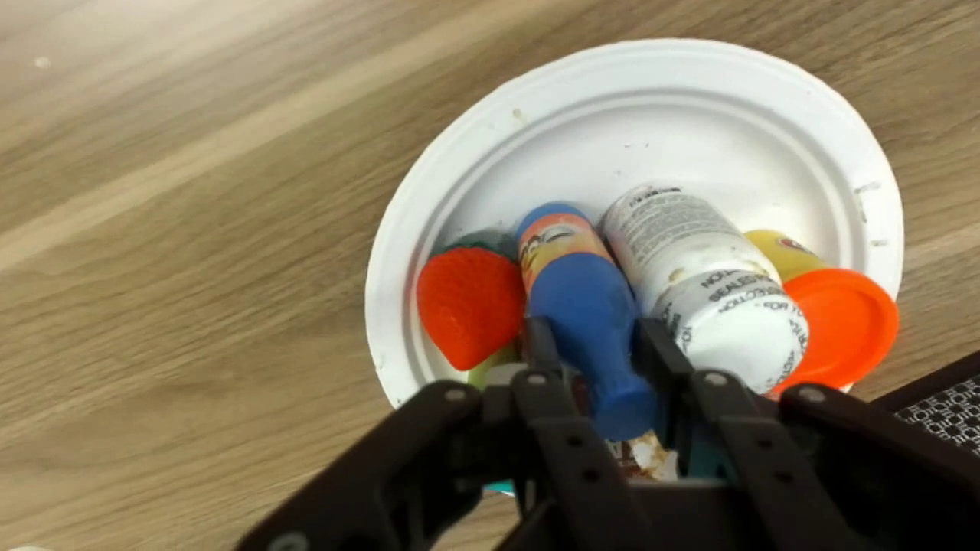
[request] Is the width of the red-orange toy above 2 centimeters? Write 1 for yes and 0 for no.
[reply] 1
[request] In terms of distance to the camera, which is greater: the red-orange toy or the blue bottle?
[reply] the red-orange toy
[request] How far does the white plate at column 699, row 113 sit from the blue bottle at column 576, row 285? (Unit: cm)
[reply] roughly 8.5 centimeters
